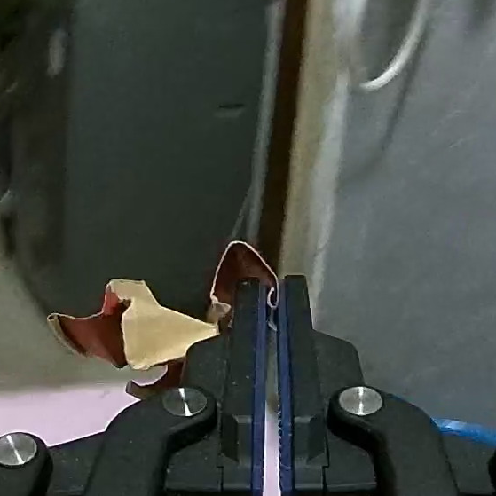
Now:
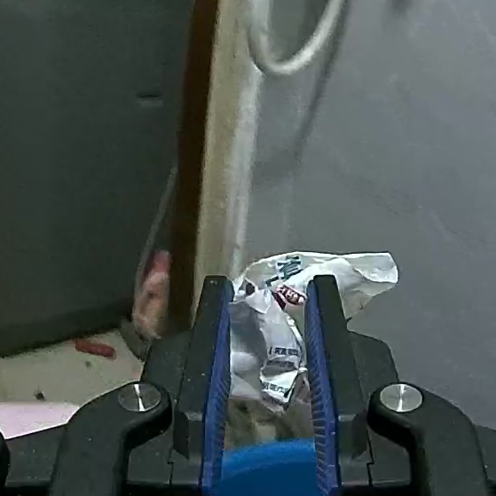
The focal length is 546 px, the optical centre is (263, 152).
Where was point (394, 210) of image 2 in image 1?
[468, 215]
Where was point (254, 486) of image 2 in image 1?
hidden
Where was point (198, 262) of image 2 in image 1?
[281, 263]
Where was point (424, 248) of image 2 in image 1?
[494, 250]
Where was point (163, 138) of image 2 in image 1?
[242, 147]
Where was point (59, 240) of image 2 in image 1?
[141, 243]
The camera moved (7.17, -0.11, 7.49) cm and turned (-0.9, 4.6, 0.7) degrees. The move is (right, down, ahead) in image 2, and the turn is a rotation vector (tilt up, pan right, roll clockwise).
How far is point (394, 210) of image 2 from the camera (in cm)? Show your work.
Same point in image 1: (468, 215)
Lens distortion: too large to triangulate
Depth ≈ 79.6 cm
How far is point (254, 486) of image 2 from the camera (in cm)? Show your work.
Same point in image 1: hidden, so can't triangulate
Depth ≈ 43.6 cm
